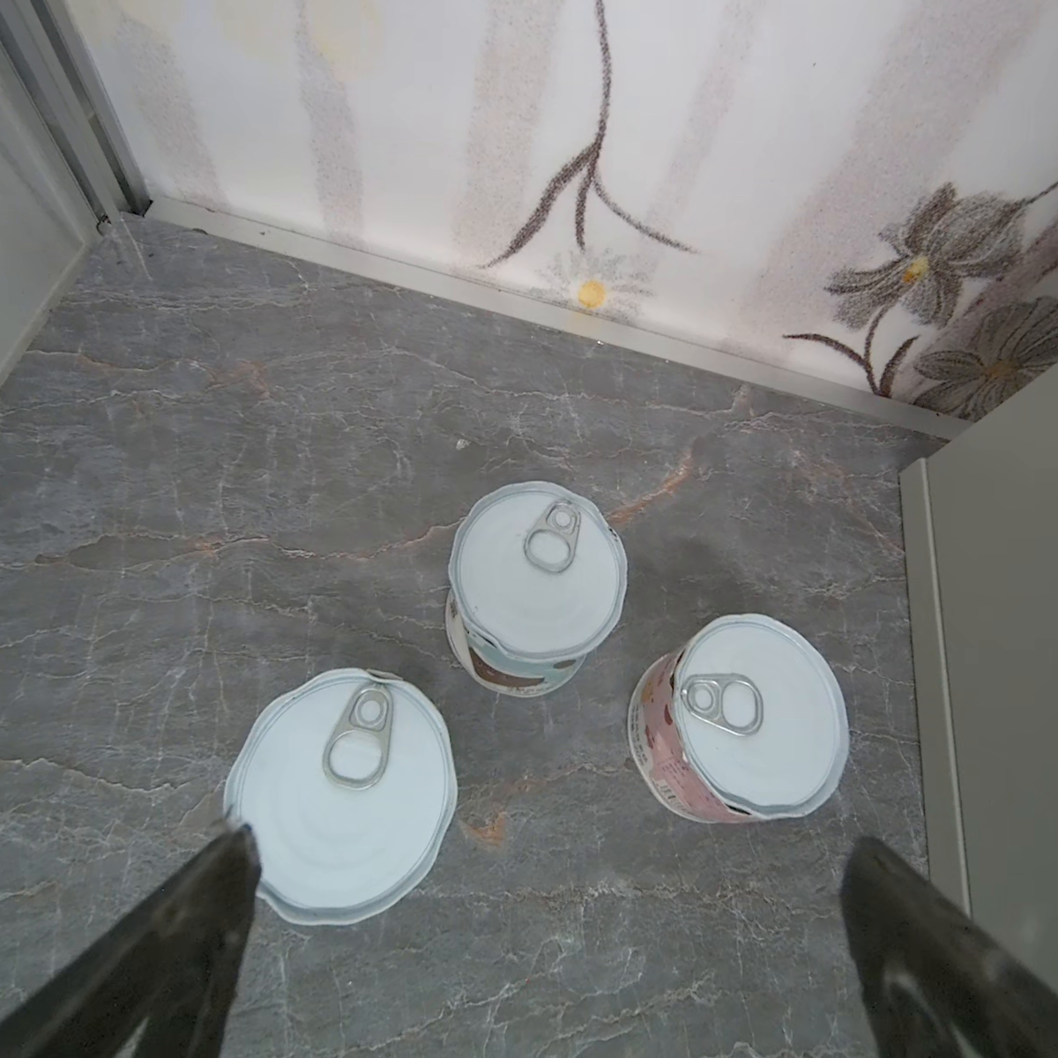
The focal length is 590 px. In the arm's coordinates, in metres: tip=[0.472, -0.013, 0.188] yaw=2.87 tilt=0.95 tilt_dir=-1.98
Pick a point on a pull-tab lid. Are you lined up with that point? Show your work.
Pull-tab lid: at (342, 780)
Going straight down, the gripper lands at: (458, 850)
Offset right in the picture ≈ -0.045 m
Offset up in the picture ≈ 0.021 m
Picture right, in the arm's axes = (cos(yaw), sin(yaw)) = (cos(2.87), sin(2.87)) = (-0.963, 0.268)
Picture up, in the arm's axes = (-sin(yaw), cos(yaw)) = (-0.268, -0.963)
Move = offset right × picture right + offset up × picture up = -0.045 × (-0.963, 0.268) + 0.021 × (-0.268, -0.963) = (0.038, -0.032) m
Goal = tip + move = (0.472, -0.013) + (0.038, -0.032) = (0.510, -0.045) m
Length of the move = √(0.038² + (-0.032)²) = 0.050 m
Lined up (within 0.02 m)? 0.050 ≥ 0.02, so no
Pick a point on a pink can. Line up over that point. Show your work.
Pink can: at (735, 711)
Going straight down, the gripper lands at: (458, 850)
Offset right in the picture ≈ 0.102 m
Offset up in the picture ≈ 0.046 m
Picture right, in the arm's axes = (cos(yaw), sin(yaw)) = (cos(2.87), sin(2.87)) = (-0.963, 0.268)
Picture up, in the arm's axes = (-sin(yaw), cos(yaw)) = (-0.268, -0.963)
Move = offset right × picture right + offset up × picture up = 0.102 × (-0.963, 0.268) + 0.046 × (-0.268, -0.963) = (-0.111, -0.017) m
Goal = tip + move = (0.472, -0.013) + (-0.111, -0.017) = (0.361, -0.030) m
Length of the move = √((-0.111)² + (-0.017)²) = 0.112 m
Already lined up (within 0.02 m)? 0.112 ≥ 0.02, so no
